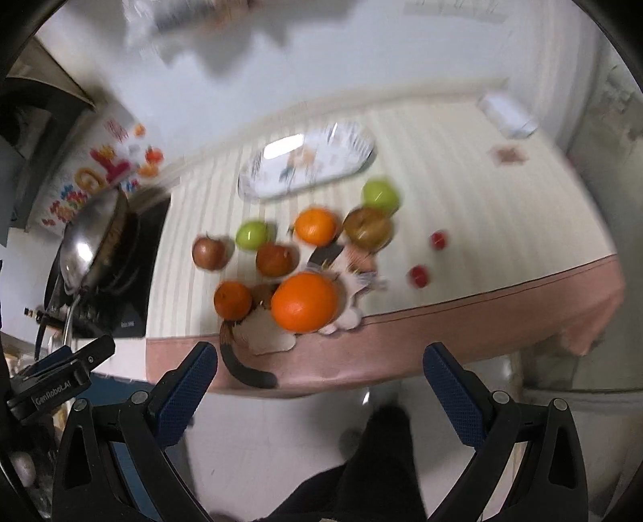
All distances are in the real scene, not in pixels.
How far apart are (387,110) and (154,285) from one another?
2.241 feet

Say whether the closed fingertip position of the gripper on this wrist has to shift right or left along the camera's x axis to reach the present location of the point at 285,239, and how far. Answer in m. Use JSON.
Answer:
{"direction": "left", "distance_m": 0.059}

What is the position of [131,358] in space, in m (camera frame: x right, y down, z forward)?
(-0.435, 0.198, 0.428)

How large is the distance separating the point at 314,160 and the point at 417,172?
20.3 cm

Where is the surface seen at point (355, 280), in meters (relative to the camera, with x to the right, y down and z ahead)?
(0.050, 0.010, 0.350)

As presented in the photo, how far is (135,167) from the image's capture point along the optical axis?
1.786 ft

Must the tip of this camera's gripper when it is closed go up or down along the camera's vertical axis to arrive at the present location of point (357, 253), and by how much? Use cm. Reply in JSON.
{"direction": "up", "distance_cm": 6.6}

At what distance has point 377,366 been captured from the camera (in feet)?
0.971

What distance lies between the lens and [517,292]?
0.881 ft

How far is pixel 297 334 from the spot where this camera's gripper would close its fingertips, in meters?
0.222

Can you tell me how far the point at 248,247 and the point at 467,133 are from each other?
0.504 m

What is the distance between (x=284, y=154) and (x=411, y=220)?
307mm

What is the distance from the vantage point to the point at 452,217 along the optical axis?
0.342 m

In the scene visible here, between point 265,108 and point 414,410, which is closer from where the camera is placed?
point 265,108

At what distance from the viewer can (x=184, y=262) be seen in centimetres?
47.2

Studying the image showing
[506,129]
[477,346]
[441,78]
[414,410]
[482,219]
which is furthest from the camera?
[414,410]

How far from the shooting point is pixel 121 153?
48.1 centimetres

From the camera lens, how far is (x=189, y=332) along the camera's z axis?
1.316 feet

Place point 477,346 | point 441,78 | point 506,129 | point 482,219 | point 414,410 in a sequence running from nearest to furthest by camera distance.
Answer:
point 477,346 < point 482,219 < point 506,129 < point 441,78 < point 414,410

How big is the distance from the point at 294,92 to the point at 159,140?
378 mm

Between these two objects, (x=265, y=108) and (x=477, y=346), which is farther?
(x=265, y=108)

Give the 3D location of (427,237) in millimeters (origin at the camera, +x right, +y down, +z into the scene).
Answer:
(161, -52, 342)

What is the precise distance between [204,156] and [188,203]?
0.468 ft

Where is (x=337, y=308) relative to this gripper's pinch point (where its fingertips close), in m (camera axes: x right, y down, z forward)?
(0.024, 0.013, 0.212)

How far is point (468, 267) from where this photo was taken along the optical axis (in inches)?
12.08

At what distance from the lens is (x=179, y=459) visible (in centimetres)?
104.1

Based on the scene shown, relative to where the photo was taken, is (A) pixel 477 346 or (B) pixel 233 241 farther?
(B) pixel 233 241
